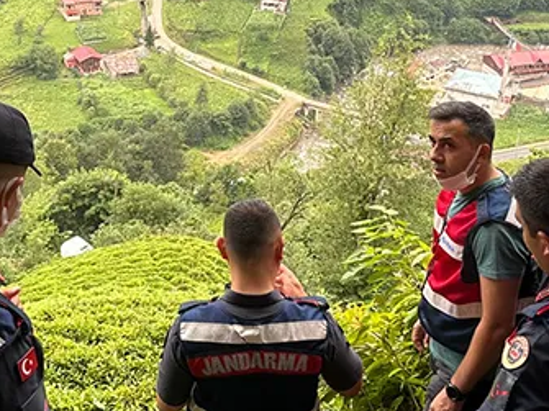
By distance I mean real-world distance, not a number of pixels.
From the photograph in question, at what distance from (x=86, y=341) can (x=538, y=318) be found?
204 inches

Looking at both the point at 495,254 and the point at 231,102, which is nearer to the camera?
the point at 495,254

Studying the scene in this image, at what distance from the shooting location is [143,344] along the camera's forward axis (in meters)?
6.26

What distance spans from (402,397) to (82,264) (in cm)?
1269

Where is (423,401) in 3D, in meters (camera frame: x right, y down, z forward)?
(0.72, 0.97, 3.88)

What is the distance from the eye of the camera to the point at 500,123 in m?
60.3

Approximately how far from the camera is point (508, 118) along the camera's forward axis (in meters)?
59.8

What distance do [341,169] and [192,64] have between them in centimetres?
4784

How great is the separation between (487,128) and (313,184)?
1738 cm

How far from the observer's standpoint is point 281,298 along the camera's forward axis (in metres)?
2.64

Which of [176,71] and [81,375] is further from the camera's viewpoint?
[176,71]

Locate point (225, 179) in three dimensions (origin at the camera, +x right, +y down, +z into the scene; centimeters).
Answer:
(-255, -132, 3860)

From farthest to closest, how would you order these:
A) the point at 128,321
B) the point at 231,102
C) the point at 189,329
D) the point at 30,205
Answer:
the point at 231,102
the point at 30,205
the point at 128,321
the point at 189,329

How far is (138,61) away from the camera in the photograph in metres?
63.8

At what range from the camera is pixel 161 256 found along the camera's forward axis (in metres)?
15.4

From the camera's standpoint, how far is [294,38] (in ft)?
227

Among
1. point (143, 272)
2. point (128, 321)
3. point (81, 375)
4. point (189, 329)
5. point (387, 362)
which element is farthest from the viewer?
point (143, 272)

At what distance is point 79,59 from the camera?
61183 millimetres

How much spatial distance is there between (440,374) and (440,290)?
356 millimetres

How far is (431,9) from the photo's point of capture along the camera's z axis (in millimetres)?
77020

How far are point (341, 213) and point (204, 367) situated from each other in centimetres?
1649

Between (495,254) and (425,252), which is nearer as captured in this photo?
(495,254)

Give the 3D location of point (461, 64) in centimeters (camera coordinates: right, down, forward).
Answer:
(1540, -1187, 6830)
